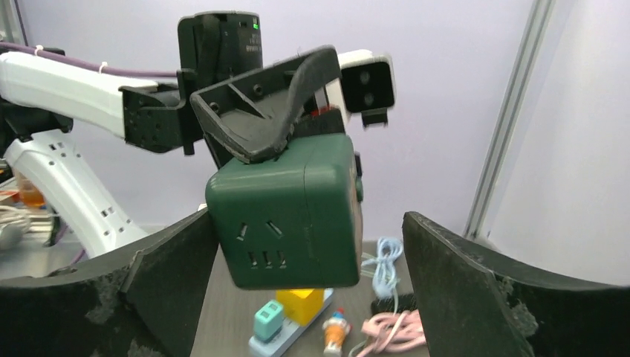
Is the width of the blue cube socket at x=270, y=315 above 2.9 centimeters? -> Yes.
Quick one: depth of the blue cube socket at x=270, y=315? Roughly is fine. -> About 46 centimeters.
